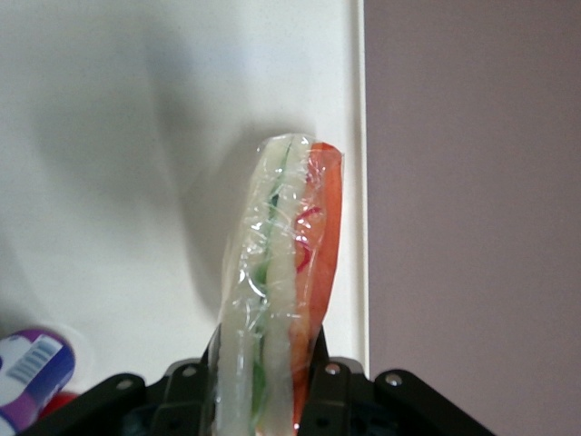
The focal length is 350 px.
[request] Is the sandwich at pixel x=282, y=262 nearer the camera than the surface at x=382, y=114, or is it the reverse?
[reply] sandwich at pixel x=282, y=262
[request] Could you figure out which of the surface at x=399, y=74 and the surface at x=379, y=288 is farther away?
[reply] surface at x=379, y=288
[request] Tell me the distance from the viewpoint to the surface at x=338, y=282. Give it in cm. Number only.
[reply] 25.7
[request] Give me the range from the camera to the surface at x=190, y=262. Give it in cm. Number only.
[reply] 23.8
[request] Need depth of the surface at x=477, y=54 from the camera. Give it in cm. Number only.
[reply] 22.4
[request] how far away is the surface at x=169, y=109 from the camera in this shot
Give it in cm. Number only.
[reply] 20.9
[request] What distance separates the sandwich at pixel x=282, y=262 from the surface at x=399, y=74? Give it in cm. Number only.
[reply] 15.2
